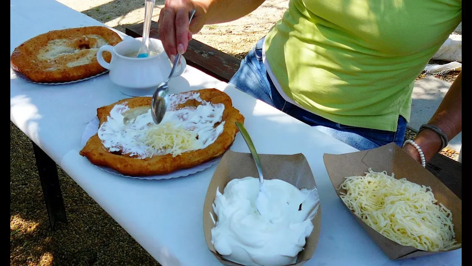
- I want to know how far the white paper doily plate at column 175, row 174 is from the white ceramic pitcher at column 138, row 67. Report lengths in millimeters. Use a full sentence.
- The actual distance between the white paper doily plate at column 175, row 174 and the white ceramic pitcher at column 138, row 67 is close to 235 mm.
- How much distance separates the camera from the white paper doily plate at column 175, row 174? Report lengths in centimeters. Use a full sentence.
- Looking through the camera, the white paper doily plate at column 175, row 174 is about 76.1 cm away.
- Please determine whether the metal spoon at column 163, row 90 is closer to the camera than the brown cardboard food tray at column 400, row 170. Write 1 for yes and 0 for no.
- 0
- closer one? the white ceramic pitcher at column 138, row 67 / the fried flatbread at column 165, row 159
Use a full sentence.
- Comparing how far the white ceramic pitcher at column 138, row 67 and the fried flatbread at column 165, row 159 are from the camera, the nearer is the fried flatbread.
